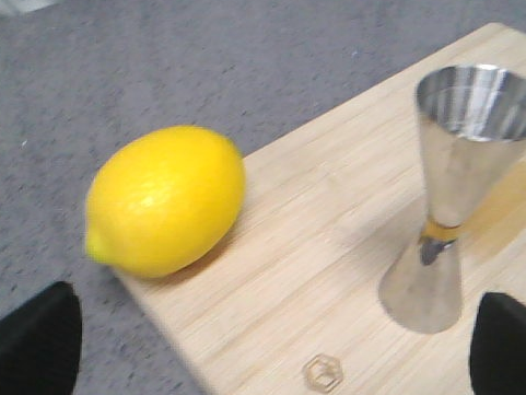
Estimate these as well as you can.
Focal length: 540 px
Q1. Once the photo is flipped top to bottom, which side of the frame holds the lemon, right or left?
A1. left

Q2. Is the lemon closer to the image's right edge than to its left edge?
A2. no

Q3. Could a small leftward step, from the camera's view, help line the gripper up with the jigger?
A3. no

Q4. Sweeping sideways from the photo's centre, which direction gets you to the edge without ever passing the jigger, left or right?
A4. left

Q5. Cropping in from just one edge, from which edge, top or bottom, would the lemon survive longer than the jigger?
A5. top

